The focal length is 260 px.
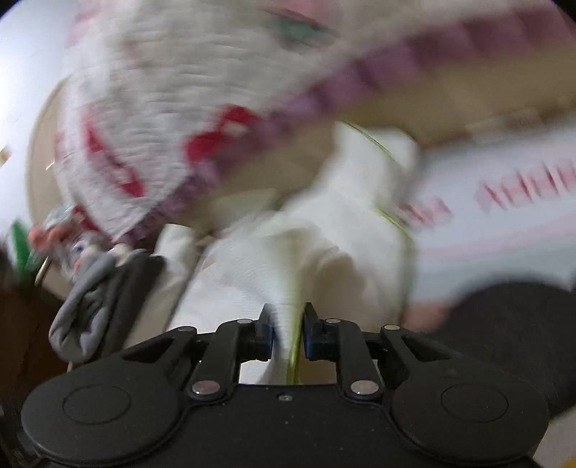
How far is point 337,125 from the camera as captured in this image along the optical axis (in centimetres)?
28.1

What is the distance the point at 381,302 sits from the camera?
0.569 feet

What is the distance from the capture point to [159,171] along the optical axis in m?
0.446

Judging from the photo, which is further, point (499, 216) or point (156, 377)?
point (499, 216)

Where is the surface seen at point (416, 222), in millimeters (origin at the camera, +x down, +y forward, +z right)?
(-26, 225, 121)

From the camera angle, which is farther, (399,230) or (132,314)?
(132,314)

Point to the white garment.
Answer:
[281,252]

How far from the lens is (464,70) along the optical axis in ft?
0.545

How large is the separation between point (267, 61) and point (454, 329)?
302 mm

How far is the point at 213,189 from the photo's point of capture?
45.2cm

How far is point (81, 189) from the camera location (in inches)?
25.60

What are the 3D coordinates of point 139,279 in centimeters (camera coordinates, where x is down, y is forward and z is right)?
(5.3, 45.2, -27.2)

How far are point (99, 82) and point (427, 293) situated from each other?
1.836ft

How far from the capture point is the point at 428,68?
181mm

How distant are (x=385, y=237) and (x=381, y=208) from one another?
3.4 cm

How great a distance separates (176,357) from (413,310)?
167mm

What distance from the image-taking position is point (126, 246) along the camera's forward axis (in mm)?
709

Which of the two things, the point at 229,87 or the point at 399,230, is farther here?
the point at 229,87
